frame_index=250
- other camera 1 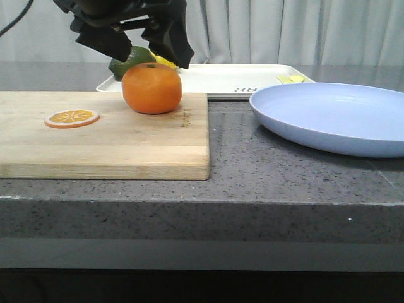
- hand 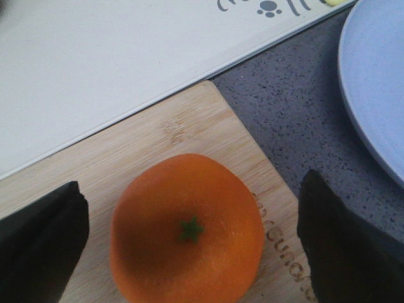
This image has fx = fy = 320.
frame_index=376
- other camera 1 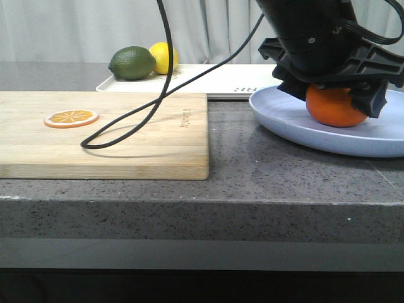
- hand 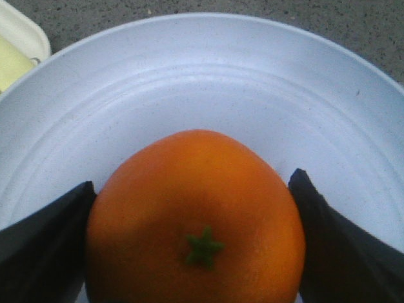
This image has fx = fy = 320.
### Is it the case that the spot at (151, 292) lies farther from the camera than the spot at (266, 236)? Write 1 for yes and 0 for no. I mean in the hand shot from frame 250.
0

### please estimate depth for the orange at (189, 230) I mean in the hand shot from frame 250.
It's roughly 5.3 inches from the lens.

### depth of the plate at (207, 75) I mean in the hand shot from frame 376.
About 6.9 inches from the camera.

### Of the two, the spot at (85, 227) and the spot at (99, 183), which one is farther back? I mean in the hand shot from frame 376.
Probably the spot at (99, 183).

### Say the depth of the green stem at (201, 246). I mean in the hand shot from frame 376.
Close to 3.2 inches.

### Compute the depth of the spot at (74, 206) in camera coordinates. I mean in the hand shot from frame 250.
Close to 3.6 inches.

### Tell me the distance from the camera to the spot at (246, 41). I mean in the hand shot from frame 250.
About 10.2 inches.

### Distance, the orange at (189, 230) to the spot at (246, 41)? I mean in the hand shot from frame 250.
Best guess: 7.1 inches.

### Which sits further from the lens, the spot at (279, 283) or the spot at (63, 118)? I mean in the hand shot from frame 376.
The spot at (63, 118) is more distant.

